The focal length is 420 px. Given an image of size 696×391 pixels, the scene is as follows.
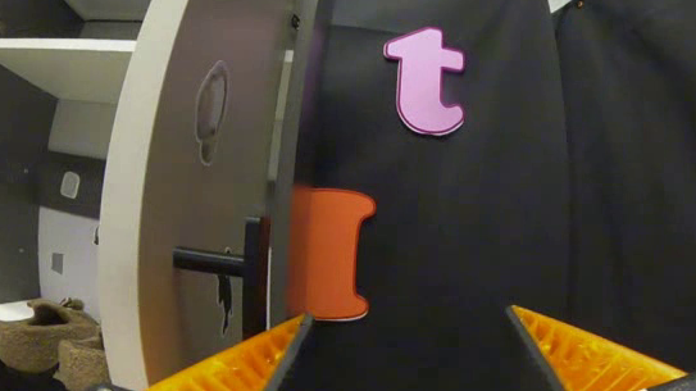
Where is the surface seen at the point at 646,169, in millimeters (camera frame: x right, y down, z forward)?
(543, -28, 604)

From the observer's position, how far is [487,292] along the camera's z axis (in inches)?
30.08

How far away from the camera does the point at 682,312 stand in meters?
0.484

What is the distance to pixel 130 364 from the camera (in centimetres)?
11.2

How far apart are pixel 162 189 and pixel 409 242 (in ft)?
2.237

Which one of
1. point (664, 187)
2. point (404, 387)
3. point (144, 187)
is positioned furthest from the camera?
point (404, 387)

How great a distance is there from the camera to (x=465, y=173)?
796 millimetres

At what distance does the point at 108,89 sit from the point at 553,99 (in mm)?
890

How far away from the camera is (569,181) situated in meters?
0.797

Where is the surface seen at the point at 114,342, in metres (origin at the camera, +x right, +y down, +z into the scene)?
(-0.078, 0.059, 0.112)

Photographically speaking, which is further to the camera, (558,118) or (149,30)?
(558,118)

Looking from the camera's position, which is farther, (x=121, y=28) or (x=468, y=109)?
(x=468, y=109)

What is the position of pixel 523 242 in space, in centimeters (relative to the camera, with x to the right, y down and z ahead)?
(35.1, 12.1, 77.5)

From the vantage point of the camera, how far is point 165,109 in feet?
0.412

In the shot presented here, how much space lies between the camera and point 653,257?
0.568m

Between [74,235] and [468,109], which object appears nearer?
[74,235]

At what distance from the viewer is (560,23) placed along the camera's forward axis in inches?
33.93

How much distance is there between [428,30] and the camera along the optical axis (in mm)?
821

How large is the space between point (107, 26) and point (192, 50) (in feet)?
2.323

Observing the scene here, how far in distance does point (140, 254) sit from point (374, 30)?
82.8 cm

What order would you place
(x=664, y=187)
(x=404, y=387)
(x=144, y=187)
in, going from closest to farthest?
(x=144, y=187) < (x=664, y=187) < (x=404, y=387)

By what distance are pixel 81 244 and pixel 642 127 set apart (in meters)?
1.075

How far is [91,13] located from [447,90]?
761mm
